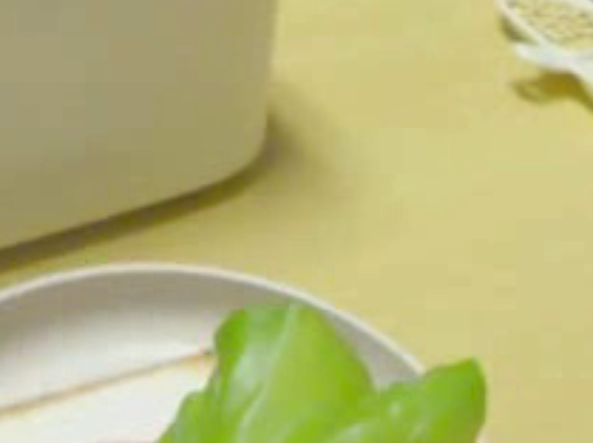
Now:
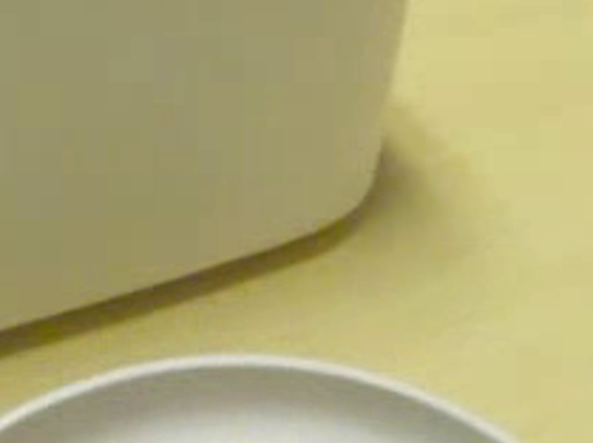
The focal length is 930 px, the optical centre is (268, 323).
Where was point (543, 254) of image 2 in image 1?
[411, 203]
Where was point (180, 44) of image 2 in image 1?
[96, 21]
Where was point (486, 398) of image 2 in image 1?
[360, 315]
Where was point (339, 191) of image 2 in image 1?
[233, 147]
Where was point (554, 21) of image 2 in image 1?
[432, 19]
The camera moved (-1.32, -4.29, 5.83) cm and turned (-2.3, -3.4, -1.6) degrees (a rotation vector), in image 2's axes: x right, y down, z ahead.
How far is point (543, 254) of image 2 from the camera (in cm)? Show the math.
Match in image 1: (411, 203)
Lens distortion: too large to triangulate
Estimated depth ≈ 32.2 cm
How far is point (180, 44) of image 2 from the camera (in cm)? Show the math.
Match in image 1: (96, 21)
Lens distortion: too large to triangulate
Estimated depth ≈ 20.5 cm
